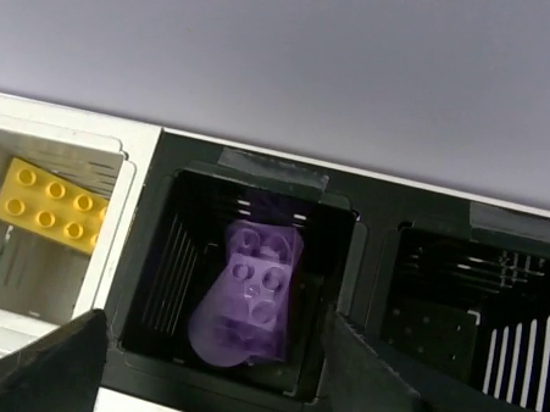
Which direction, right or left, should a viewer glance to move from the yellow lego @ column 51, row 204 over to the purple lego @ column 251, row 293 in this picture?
right

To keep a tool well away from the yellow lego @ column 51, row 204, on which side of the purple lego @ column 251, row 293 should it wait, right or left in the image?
right

